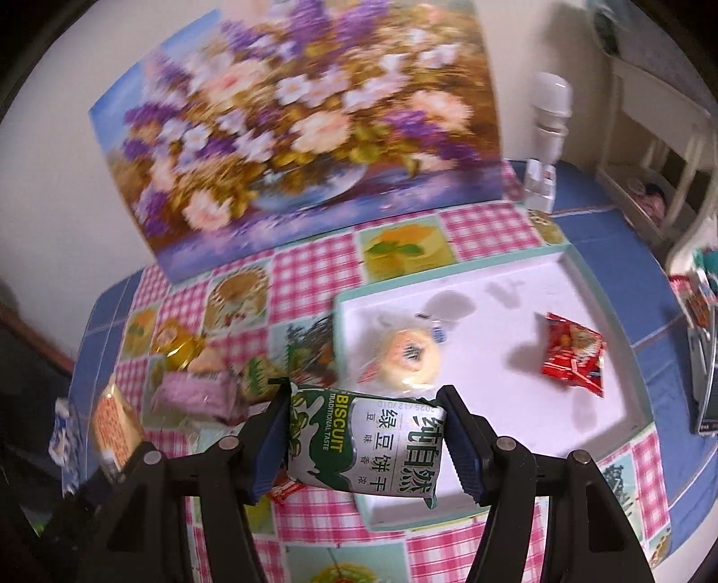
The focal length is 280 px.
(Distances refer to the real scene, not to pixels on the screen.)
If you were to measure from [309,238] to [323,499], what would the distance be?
345 mm

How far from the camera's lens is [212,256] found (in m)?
0.404

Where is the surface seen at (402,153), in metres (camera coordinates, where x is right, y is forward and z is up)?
(0.051, 0.317, 0.215)

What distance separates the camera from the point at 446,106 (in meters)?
0.270

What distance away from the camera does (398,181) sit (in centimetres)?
34.4

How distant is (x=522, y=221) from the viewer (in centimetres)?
33.1

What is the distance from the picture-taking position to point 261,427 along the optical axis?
8.0cm

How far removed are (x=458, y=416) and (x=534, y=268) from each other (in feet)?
0.923

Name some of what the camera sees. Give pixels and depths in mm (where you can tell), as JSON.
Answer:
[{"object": "white tray", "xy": [619, 359]}, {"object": "flower painting", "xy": [295, 130], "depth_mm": 288}, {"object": "red snack packet", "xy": [575, 361], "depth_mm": 185}, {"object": "white bottle", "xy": [550, 121], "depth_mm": 169}, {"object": "pink packet", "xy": [197, 395], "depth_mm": 251}]

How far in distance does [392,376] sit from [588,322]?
0.236 m

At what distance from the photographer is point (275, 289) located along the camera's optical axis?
0.359m

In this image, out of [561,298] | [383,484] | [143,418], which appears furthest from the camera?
[143,418]

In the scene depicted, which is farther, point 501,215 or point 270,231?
point 270,231

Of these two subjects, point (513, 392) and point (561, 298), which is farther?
point (561, 298)

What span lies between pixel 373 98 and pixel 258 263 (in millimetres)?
288

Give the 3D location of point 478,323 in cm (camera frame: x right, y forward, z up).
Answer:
(12.0, 27.0, -0.7)

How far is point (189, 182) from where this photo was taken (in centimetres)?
31.3

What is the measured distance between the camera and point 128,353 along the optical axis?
1.238ft
